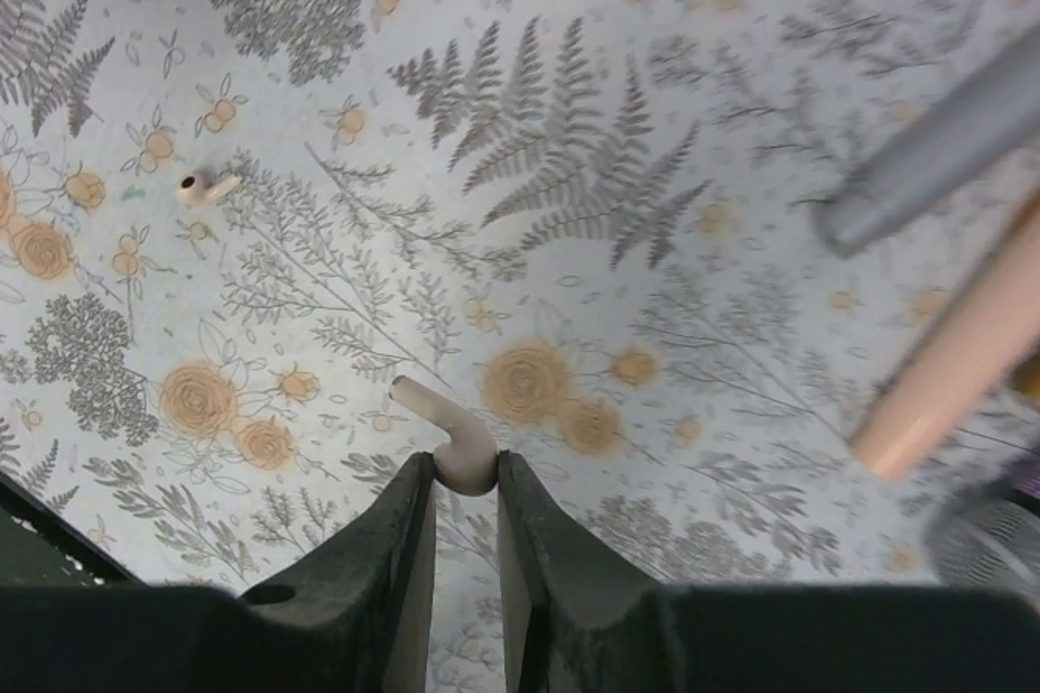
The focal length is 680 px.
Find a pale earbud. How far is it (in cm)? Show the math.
Pixel: (195, 193)
Opposite edges: (178, 189), (234, 189)
Apparent size = 234 - 178 = 56 px
Physical size ≈ 2.5 cm
Depth = focal length × physical size / apparent size = 680 × 2.5 / 56 = 30.4 cm
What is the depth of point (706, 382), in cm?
34.5
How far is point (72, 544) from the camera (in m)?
0.379
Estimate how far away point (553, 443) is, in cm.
35.6
